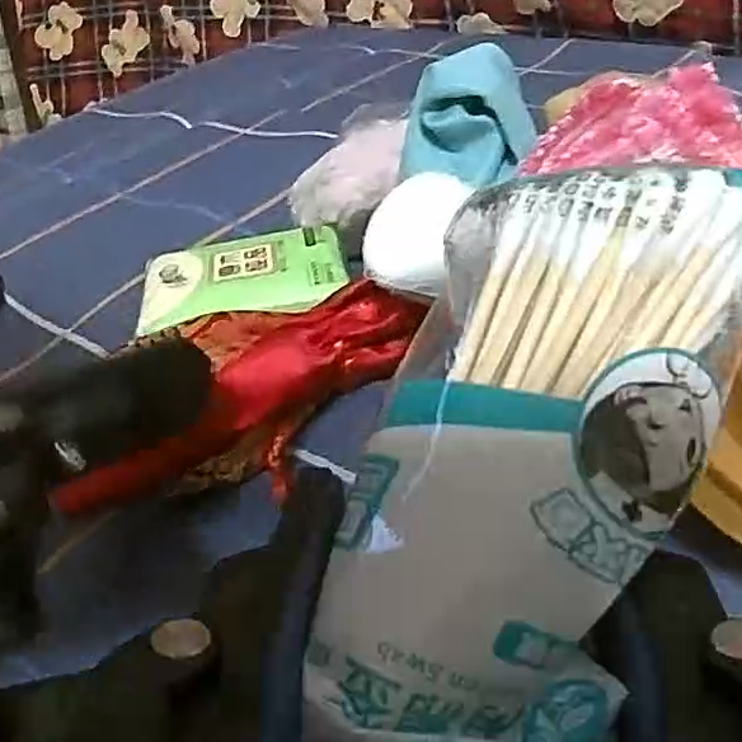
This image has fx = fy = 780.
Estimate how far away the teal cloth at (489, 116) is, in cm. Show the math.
True span: about 3.4 cm
Opposite edges: (413, 106), (532, 122)
Span in the image = sqrt((532 - 413)^2 + (122 - 106)^2) = 120 px
Distance = focal length * true span / span in the image = 780 * 3.4 / 120 = 22.1 cm
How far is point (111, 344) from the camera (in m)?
0.25
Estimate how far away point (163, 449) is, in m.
0.16
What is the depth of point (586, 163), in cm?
16.6
